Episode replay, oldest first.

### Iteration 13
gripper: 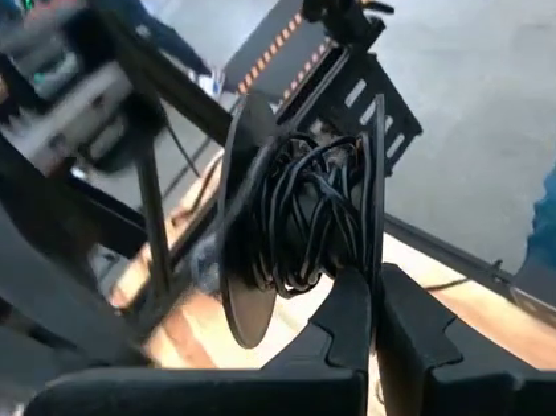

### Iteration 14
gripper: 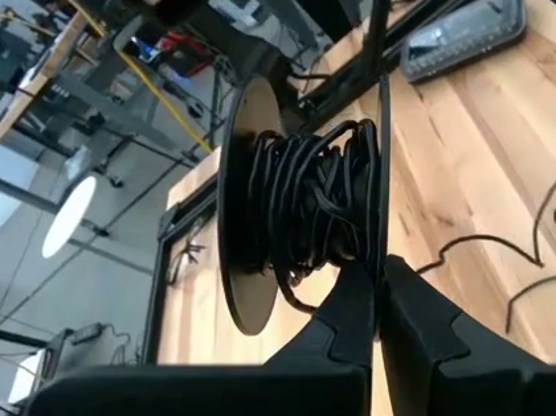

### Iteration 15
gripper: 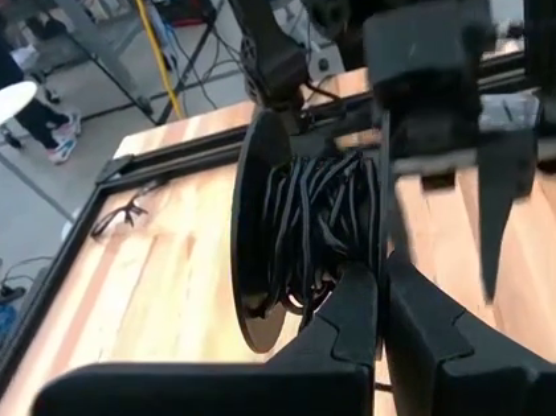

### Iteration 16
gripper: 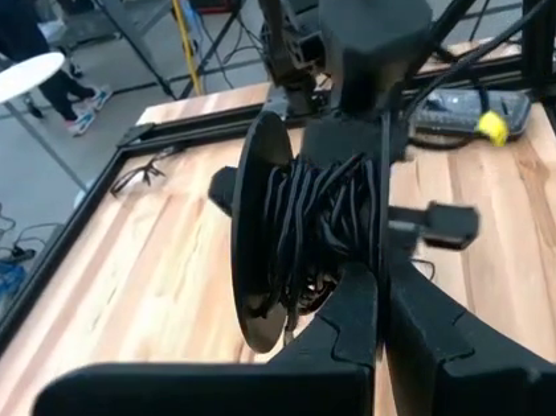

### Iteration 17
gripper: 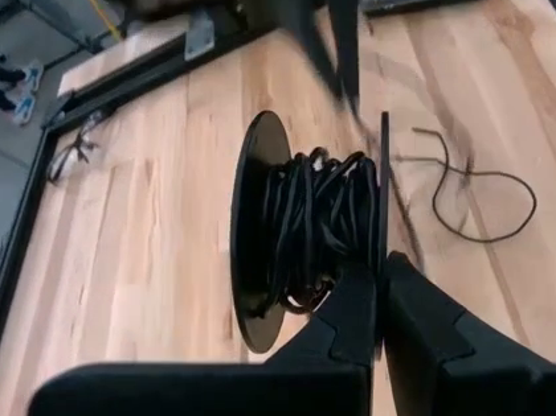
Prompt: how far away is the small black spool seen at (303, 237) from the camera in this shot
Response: about 121 mm

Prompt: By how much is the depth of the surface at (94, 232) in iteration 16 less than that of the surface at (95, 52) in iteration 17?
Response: 1861 mm

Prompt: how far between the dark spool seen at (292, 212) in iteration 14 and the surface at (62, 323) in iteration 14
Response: about 3670 mm

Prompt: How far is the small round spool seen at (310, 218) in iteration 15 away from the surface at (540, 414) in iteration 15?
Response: about 88 mm

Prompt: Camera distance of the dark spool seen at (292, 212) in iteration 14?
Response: about 116 mm

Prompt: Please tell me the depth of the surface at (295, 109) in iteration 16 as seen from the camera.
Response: about 718 mm

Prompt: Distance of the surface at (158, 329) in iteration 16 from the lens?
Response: about 533 mm

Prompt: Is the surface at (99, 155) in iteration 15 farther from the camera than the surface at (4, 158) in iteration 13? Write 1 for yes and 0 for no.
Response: 1

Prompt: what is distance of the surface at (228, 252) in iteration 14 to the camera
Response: about 110 mm

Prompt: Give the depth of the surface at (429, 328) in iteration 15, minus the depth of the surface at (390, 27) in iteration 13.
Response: -1934 mm

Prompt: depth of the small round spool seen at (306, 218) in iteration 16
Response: about 122 mm

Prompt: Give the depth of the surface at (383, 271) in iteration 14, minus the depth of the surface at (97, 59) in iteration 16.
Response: -3689 mm

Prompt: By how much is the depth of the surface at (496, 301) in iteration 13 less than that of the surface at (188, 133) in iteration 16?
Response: 505 mm

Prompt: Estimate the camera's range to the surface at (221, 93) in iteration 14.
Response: about 3186 mm

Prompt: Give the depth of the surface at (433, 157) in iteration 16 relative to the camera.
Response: about 572 mm

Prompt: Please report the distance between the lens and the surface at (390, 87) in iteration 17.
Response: about 452 mm

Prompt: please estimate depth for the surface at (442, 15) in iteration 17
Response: about 464 mm

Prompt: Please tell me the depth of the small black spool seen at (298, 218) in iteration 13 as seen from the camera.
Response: about 115 mm

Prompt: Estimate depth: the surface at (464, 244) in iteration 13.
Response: about 1156 mm

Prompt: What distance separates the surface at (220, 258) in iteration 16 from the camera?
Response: about 579 mm

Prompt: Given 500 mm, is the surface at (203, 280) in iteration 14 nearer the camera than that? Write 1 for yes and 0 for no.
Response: 0

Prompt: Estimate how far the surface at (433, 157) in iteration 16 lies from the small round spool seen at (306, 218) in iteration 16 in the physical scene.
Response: about 501 mm

